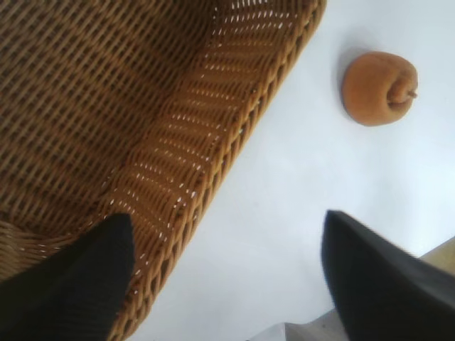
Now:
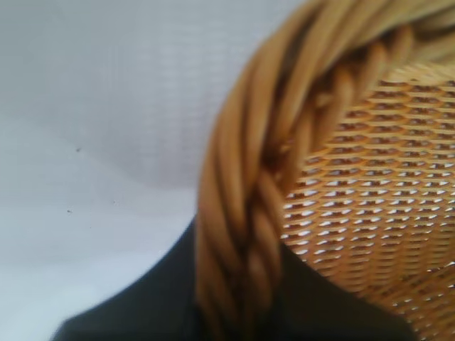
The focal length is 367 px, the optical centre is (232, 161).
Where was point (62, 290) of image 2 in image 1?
out of view
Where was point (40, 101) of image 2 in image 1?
out of view
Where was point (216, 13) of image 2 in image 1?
out of view
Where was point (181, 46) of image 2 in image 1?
out of view
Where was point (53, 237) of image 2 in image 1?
out of view
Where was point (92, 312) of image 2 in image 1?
on the gripper
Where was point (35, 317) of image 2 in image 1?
out of view
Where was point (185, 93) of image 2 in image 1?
out of view
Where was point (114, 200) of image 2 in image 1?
out of view
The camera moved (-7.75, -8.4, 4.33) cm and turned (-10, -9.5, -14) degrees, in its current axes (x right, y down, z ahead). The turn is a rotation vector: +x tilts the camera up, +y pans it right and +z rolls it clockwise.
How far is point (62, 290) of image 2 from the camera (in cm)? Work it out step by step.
Match in image 1: out of view, so can't triangulate
Depth ≈ 21.1 cm
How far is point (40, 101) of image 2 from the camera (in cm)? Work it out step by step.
Match in image 1: out of view, so can't triangulate
Depth ≈ 17.2 cm
